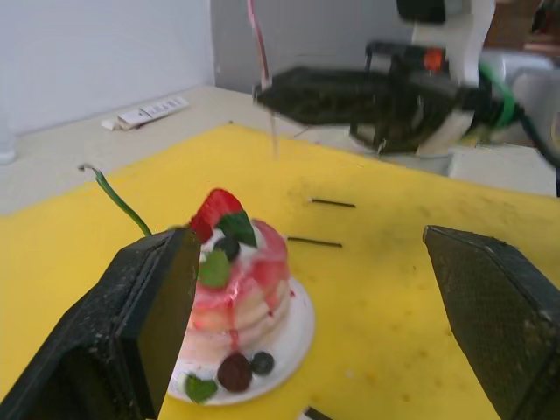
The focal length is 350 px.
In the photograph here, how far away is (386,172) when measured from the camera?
0.444m

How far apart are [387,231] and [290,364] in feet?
0.587

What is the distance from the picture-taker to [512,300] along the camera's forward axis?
65 millimetres

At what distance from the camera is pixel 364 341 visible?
241 millimetres

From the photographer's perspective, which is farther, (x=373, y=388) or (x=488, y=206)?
(x=488, y=206)

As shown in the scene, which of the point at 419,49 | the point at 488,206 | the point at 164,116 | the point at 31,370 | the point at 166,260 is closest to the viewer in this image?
the point at 31,370

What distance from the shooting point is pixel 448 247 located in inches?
3.58

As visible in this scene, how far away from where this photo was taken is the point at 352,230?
1.127 feet

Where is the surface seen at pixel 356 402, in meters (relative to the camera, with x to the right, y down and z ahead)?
(0.048, 0.117, 0.204)

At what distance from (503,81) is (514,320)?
0.699ft

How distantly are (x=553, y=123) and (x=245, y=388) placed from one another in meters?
0.254

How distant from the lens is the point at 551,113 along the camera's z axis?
218 millimetres

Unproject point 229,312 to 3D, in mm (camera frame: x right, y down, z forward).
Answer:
(-26, 58, 193)

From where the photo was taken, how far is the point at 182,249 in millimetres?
84

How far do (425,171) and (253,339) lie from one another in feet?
1.117

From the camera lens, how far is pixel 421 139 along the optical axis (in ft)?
0.741

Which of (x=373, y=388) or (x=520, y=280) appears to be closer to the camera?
(x=520, y=280)

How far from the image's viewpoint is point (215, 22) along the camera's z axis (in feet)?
2.932

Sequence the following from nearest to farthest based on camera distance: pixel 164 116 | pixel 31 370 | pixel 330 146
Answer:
1. pixel 31 370
2. pixel 330 146
3. pixel 164 116

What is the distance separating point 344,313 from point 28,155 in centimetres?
53.5

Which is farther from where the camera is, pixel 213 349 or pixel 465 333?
pixel 213 349

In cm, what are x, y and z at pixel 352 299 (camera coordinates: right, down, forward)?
(5.9, 7.2, 27.1)

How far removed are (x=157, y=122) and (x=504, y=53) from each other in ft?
1.899
